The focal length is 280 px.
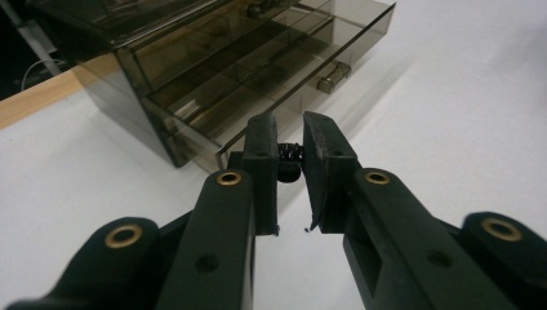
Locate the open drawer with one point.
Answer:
[271,97]

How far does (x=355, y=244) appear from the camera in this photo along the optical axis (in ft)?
0.269

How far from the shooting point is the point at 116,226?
62mm

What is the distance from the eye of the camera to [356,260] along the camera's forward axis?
79mm

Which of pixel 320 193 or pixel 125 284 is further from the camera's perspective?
pixel 320 193

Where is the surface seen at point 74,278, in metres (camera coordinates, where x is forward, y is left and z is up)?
(0.050, 0.036, -0.022)

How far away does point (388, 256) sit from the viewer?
0.195 ft

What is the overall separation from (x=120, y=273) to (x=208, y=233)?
1.7cm

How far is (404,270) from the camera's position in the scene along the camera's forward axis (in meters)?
0.053

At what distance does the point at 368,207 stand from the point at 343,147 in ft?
0.085

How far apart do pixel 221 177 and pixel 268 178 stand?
0.051ft

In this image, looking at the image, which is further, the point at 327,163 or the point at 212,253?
the point at 327,163

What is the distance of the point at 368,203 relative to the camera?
0.229ft

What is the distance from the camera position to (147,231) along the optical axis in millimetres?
61

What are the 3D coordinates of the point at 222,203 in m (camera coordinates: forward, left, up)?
(0.069, 0.013, -0.012)

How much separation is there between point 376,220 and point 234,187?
0.119 ft

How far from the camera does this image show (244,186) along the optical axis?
7.5 cm
